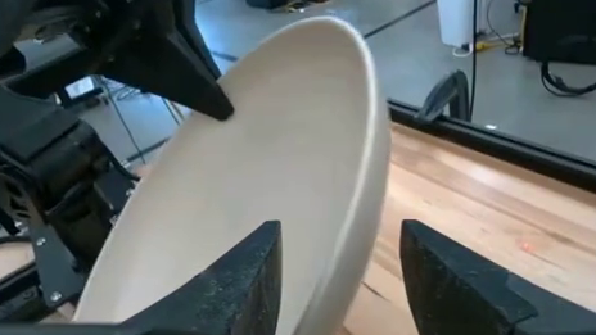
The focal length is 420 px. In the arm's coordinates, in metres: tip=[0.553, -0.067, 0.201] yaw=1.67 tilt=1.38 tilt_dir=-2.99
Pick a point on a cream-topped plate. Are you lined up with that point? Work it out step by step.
Cream-topped plate: at (285, 163)
Going straight down, the gripper lands: below the picture
Offset right in the picture ≈ -0.026 m
Offset up in the picture ≈ 0.079 m
Picture right, in the arm's axes = (cos(yaw), sin(yaw)) = (cos(1.67), sin(1.67)) = (-0.099, 0.995)
Picture up, in the arm's axes = (-sin(yaw), cos(yaw)) = (-0.995, -0.099)
Move = offset right × picture right + offset up × picture up = -0.026 × (-0.099, 0.995) + 0.079 × (-0.995, -0.099) = (-0.076, -0.034) m
Target = tip + move = (0.553, -0.067) + (-0.076, -0.034) = (0.477, -0.101) m
Length of the move = √((-0.076)² + (-0.034)²) = 0.083 m
Lined up (within 0.02 m)? 0.083 ≥ 0.02, so no
